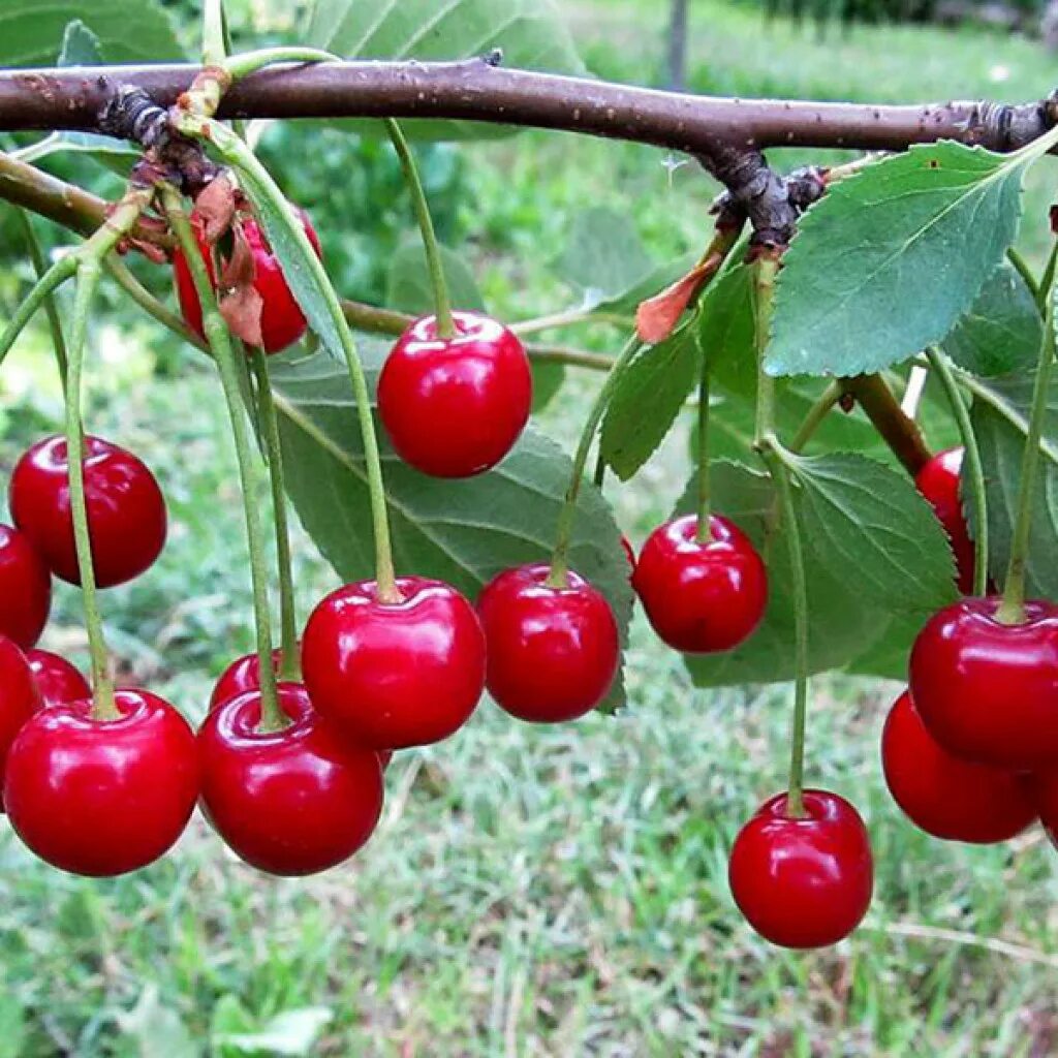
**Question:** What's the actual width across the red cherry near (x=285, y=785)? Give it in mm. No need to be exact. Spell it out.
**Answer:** twenty-two millimetres

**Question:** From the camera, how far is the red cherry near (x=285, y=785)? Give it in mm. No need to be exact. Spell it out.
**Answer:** two hundred fifty-seven millimetres

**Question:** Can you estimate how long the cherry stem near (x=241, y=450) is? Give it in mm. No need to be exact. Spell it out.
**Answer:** fifty-eight millimetres

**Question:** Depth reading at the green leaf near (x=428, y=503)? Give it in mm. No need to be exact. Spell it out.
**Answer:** three hundred seventeen millimetres

